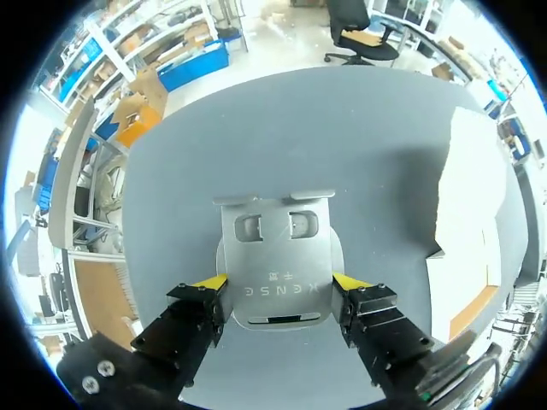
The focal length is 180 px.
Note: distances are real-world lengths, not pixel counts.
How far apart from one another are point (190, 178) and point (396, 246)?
0.312 metres

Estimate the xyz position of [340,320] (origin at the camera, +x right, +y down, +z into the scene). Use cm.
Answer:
(3.3, 6.0, 8.2)

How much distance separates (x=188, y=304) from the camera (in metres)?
0.068

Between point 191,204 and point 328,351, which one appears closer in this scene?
point 328,351

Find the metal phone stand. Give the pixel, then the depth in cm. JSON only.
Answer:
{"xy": [275, 248], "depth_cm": 10.0}

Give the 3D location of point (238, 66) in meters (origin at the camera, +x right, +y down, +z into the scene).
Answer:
(-0.444, -1.510, 1.379)

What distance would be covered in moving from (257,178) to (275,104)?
0.466 feet

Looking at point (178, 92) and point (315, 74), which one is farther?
point (178, 92)

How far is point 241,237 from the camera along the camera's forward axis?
10.3 centimetres

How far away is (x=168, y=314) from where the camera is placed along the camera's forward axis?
0.200ft

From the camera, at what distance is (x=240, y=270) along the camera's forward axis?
0.100 meters

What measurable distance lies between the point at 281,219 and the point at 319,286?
0.047 metres

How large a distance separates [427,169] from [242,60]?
208.2 cm

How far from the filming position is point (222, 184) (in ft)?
0.789

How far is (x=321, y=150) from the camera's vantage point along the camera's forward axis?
0.789 ft

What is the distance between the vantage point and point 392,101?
26.0cm

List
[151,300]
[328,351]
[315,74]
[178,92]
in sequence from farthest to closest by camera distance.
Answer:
[178,92] > [315,74] > [151,300] > [328,351]

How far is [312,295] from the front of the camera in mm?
100
